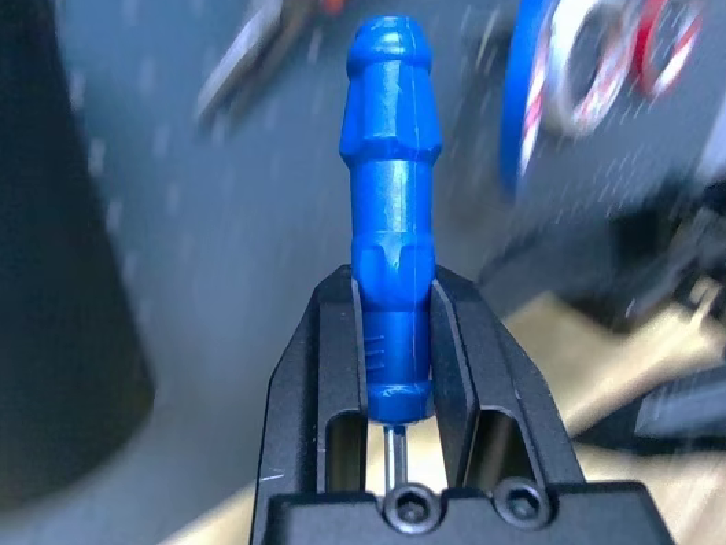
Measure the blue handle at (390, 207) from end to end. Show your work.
Physical size ≈ 9.0 cm
Edges: (390, 17), (390, 424)
Size in the image = 424 − 17 = 407 px
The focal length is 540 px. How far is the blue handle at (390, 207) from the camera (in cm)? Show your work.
Distance from the camera = focal length × physical size ÷ size in the image = 540 × 9.0 ÷ 407 = 11.9 cm
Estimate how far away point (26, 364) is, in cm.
18.5
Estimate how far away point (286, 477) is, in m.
0.074
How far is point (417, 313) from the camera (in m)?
0.115
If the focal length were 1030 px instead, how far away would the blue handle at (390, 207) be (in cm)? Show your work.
Distance from the camera = focal length × physical size ÷ size in the image = 1030 × 9.0 ÷ 407 = 22.8 cm
